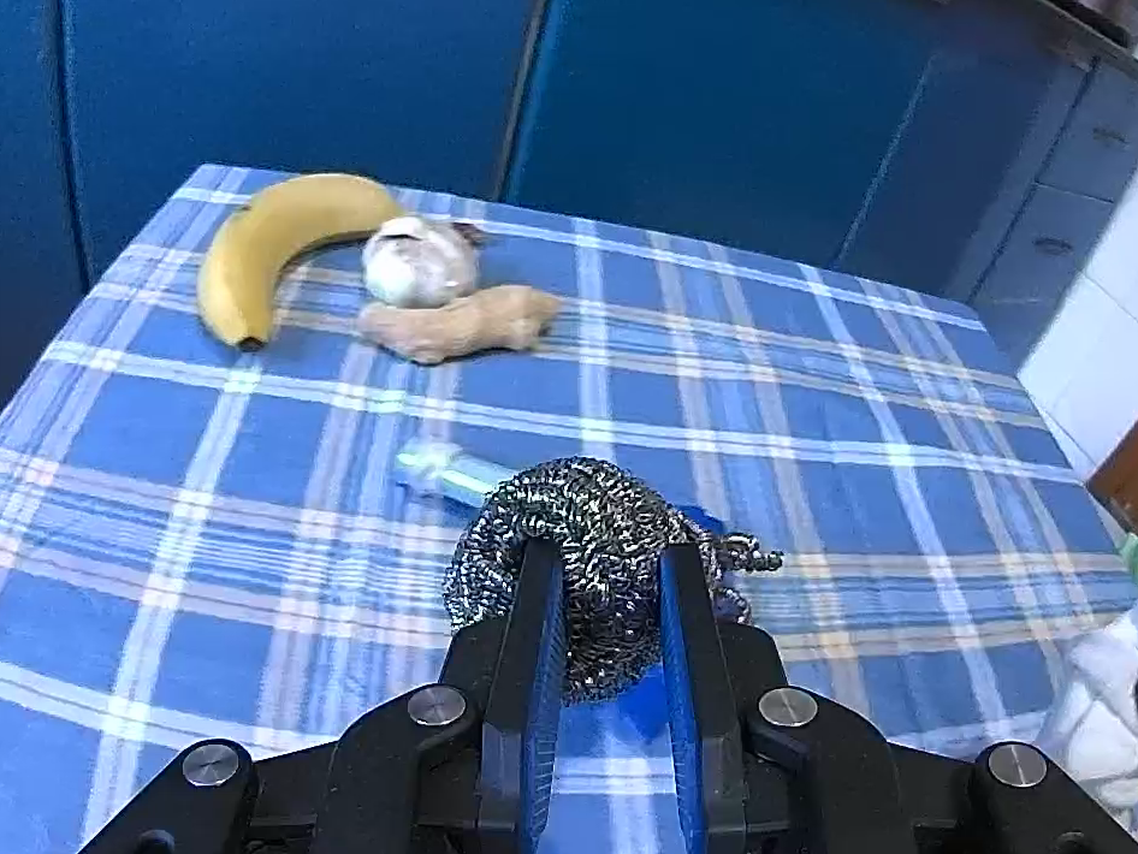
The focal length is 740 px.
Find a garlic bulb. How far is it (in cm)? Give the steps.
Pixel: (419, 261)
Edge pixels: (363, 261), (476, 261)
Size in pixels = 476 - 363 = 113 px
Actual size ≈ 5.4 cm
Depth = focal length * actual size / size in pixels = 740 * 5.4 / 113 = 35.4 cm
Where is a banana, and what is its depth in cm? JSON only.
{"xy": [291, 218], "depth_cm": 33.5}
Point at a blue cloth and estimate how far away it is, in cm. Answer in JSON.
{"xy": [178, 544], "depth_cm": 21.8}
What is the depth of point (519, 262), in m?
0.40
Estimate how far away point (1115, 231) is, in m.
1.23
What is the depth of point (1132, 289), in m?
1.22
